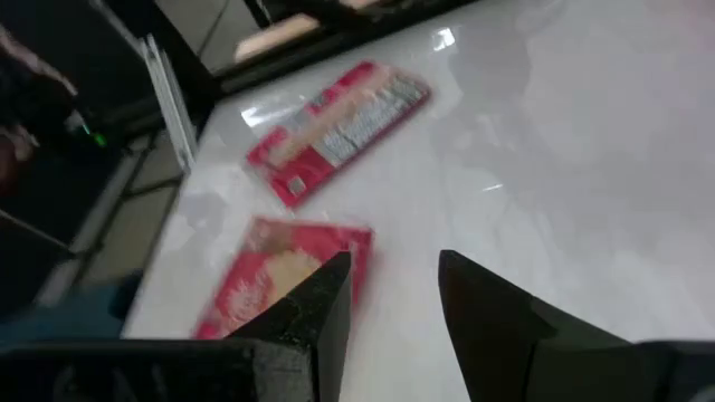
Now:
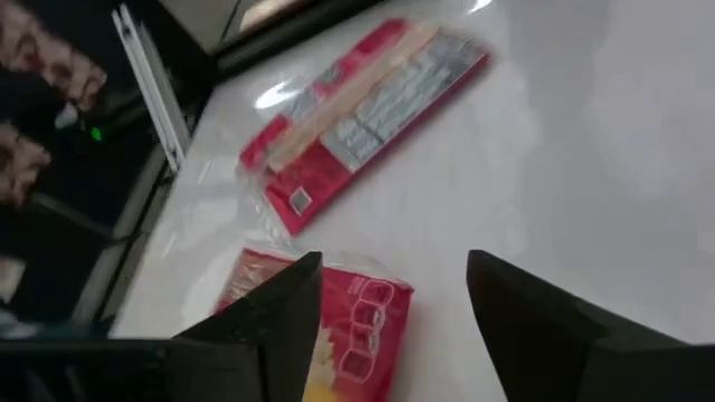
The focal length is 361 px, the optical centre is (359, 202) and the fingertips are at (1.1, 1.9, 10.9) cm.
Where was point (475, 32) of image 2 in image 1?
[421, 76]
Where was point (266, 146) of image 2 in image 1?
[269, 150]
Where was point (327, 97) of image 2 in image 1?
[317, 116]
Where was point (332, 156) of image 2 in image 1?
[320, 156]
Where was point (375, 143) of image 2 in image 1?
[352, 148]
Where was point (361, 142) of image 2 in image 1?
[341, 147]
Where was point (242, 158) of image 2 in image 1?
[249, 158]
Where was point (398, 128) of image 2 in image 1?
[368, 139]
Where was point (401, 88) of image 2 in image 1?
[370, 112]
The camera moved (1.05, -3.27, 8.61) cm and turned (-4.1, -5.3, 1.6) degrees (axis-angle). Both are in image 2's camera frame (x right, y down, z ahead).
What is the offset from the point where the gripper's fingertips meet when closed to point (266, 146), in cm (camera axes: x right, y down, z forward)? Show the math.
In image 1: (269, 150)
Lens distortion: small
With the camera's turn undone = (269, 150) rotated by (4.1, 5.3, -1.6) degrees = (301, 127)
Disparity in x = 301 - 266 = 35 px
Pixels from centre = 301 - 359 = -58 px
Depth = (focal length · move right - pixels from centre · move ahead) / disparity = (361 · 1.05 - (-58) · 8.61) / 35 = (379.05 - (-499.38)) / 35 = 878.43 / 35 = 25.1 cm
Right of the camera = (x - centre x) · depth / focal length = (266 - 359) · 25.1 / 361 = -6.5 cm
Down from the camera = (y - centre y) · depth / focal length = (146 - 202) · 25.1 / 361 = -3.9 cm
Offset = (right, down, depth) - fingertips = (-6.5, -3.9, 25.1) - (1.1, 1.9, 10.9) = (-7.6, -5.8, 14.2) cm
Between the fingers? no
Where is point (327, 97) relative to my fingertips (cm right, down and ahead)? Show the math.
In image 1: (317, 116)
Lens distortion: small
With the camera's turn undone = (317, 116) rotated by (4.1, 5.3, -1.6) degrees = (347, 90)
Disparity in x = 347 - 327 = 20 px
Pixels from centre = 347 - 359 = -12 px
Depth = (focal length · move right - pixels from centre · move ahead) / disparity = (361 · 1.05 - (-12) · 8.61) / 20 = (379.05 - (-103.32)) / 20 = 482.37 / 20 = 24.1 cm
Right of the camera = (x - centre x) · depth / focal length = (327 - 359) · 24.1 / 361 = -2.1 cm
Down from the camera = (y - centre y) · depth / focal length = (97 - 202) · 24.1 / 361 = -7.0 cm
Offset = (right, down, depth) - fingertips = (-2.1, -7.0, 24.1) - (1.1, 1.9, 10.9) = (-3.2, -8.9, 13.2) cm
Between the fingers? no
